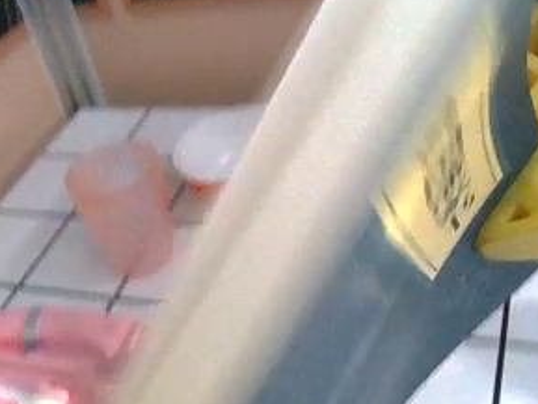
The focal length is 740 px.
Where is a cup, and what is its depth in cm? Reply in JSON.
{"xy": [118, 187], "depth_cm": 59.9}
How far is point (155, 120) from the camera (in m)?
0.831
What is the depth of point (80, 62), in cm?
89.7
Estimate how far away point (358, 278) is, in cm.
13.5
